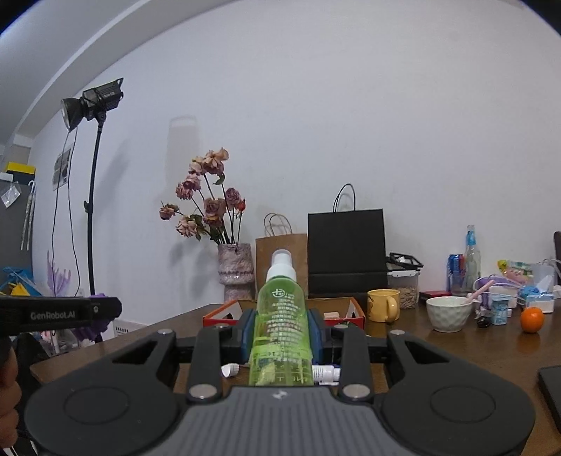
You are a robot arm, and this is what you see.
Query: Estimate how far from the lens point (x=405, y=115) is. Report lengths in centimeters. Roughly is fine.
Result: ~84 cm
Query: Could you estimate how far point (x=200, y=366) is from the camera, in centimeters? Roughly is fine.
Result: ~7 cm
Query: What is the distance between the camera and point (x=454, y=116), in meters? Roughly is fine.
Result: ~0.77 m
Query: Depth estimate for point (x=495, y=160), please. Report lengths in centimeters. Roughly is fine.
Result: ~72 cm
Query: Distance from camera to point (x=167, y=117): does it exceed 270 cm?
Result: no
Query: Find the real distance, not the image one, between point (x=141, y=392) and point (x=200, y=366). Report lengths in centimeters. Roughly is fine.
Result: ~2 cm
